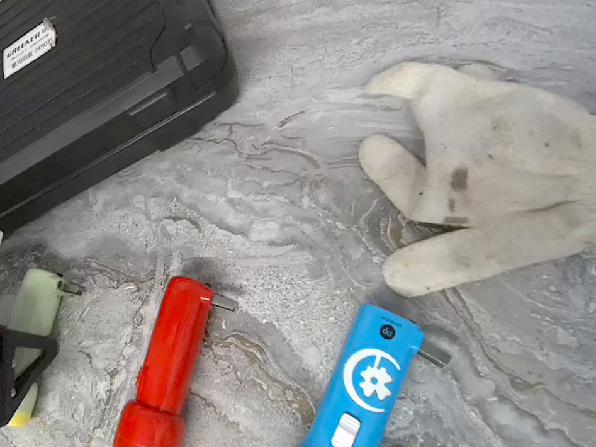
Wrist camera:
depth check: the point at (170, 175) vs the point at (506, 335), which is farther the point at (170, 175)
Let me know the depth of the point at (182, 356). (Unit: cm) approximately 29.1 cm
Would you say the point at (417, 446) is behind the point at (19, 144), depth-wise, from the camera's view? no
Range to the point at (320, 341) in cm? approximately 30.7 cm
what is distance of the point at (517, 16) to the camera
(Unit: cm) approximately 36.8 cm
